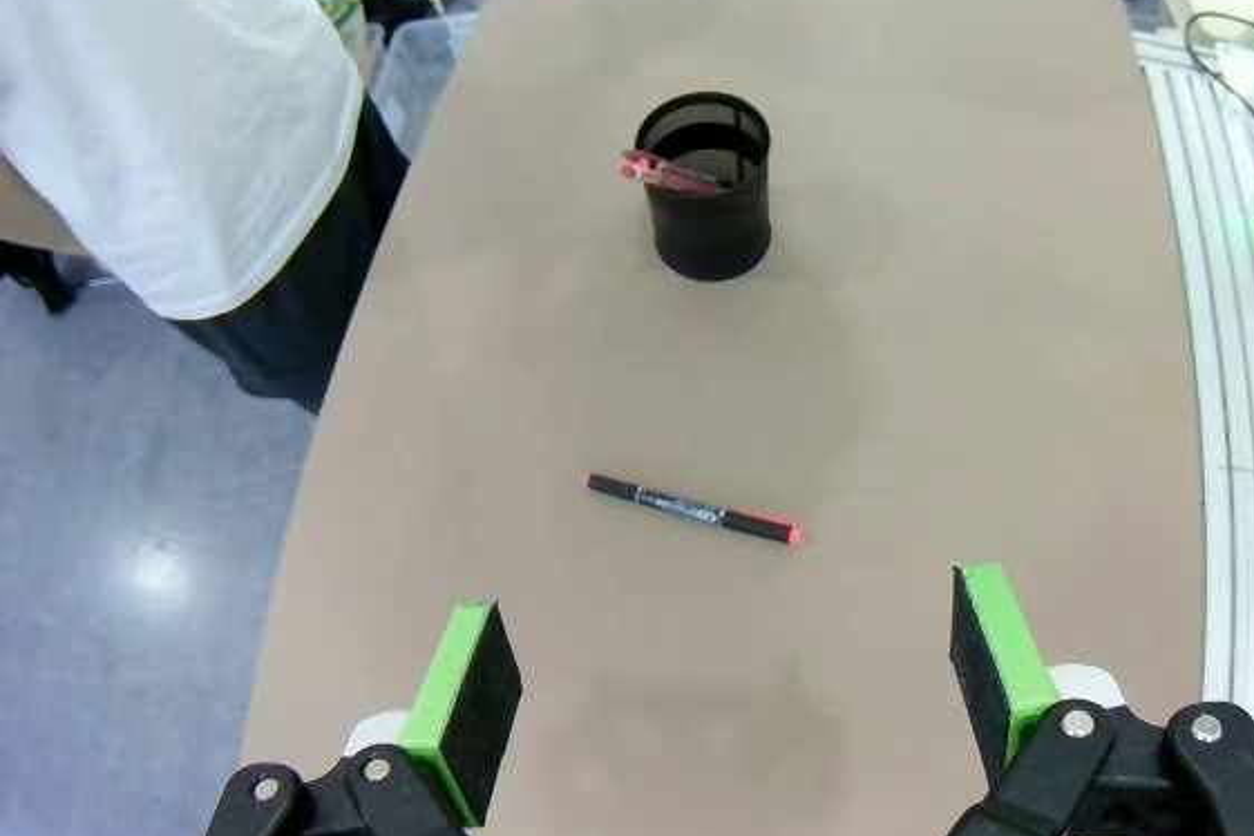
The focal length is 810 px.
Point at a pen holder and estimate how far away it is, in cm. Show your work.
Pixel: (711, 238)
Edge pixels: (703, 92), (703, 280)
Span in the image = 280 − 92 = 188 px
True span ≈ 12.5 cm
Depth = focal length × true span / span in the image = 810 × 12.5 / 188 = 53.9 cm
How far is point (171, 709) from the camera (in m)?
1.333
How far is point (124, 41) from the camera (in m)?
0.423
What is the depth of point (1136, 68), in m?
0.616
